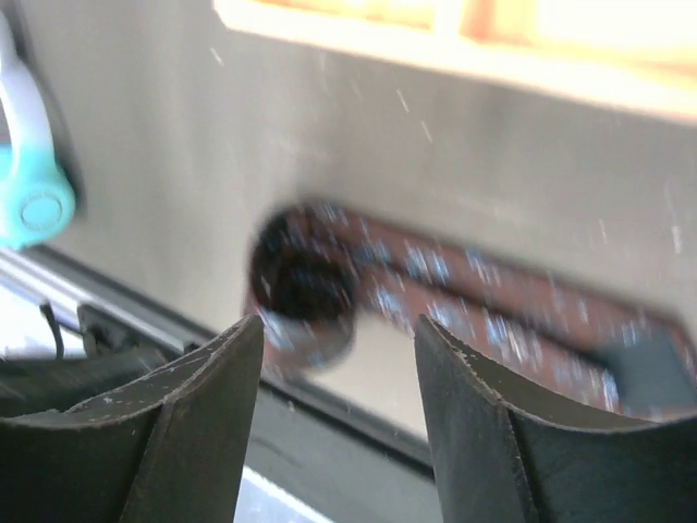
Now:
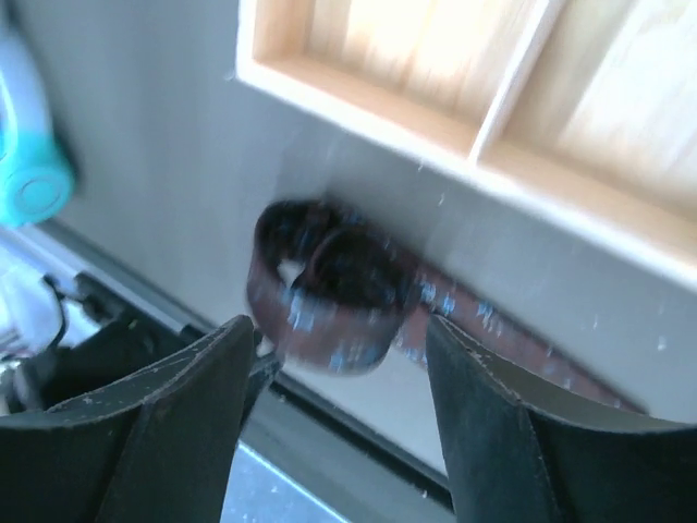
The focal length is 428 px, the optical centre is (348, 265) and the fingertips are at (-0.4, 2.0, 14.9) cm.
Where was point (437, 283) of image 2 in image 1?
[420, 247]
